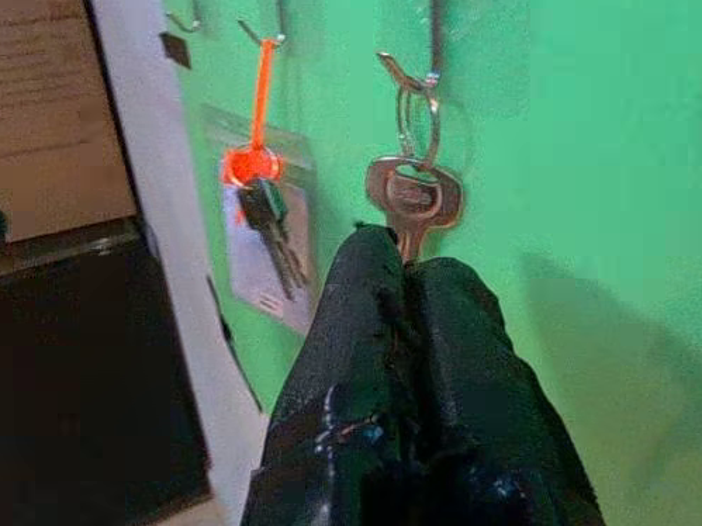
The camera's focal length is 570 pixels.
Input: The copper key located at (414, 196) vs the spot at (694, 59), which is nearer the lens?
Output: spot at (694, 59)
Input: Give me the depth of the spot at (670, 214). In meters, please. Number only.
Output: 0.097
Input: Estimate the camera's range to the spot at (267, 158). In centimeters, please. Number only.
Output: 22.1
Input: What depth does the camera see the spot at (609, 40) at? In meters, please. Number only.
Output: 0.096
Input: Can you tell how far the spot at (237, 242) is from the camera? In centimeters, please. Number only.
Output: 25.8
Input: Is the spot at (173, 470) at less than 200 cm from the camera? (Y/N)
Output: Y
